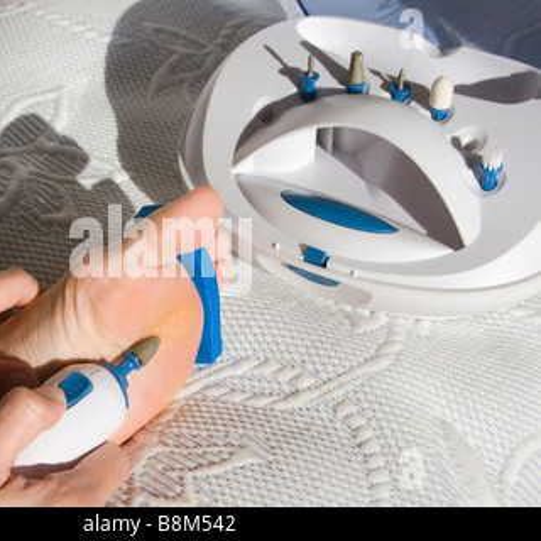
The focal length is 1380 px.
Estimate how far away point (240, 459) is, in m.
0.747
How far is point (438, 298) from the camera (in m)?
0.799
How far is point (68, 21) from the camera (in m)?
1.030
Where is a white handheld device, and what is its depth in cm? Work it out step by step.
Location: (88, 408)
Opposite edges: (19, 467), (151, 337)
Span in the image = √((151 − 19)² + (467 − 337)²) = 185 px
Actual span ≈ 9.5 cm
Distance from the camera = focal length × actual span ÷ span in the image = 1380 × 9.5 ÷ 185 = 70.9 cm
